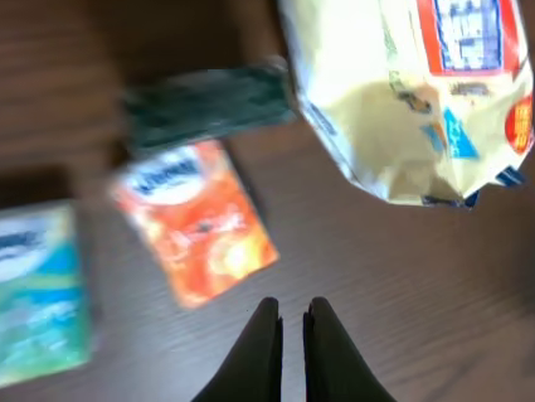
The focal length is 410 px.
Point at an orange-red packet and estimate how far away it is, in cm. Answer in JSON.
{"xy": [178, 192], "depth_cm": 18.3}
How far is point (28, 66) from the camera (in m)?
0.184
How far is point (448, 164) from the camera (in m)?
0.197
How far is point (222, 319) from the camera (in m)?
0.229
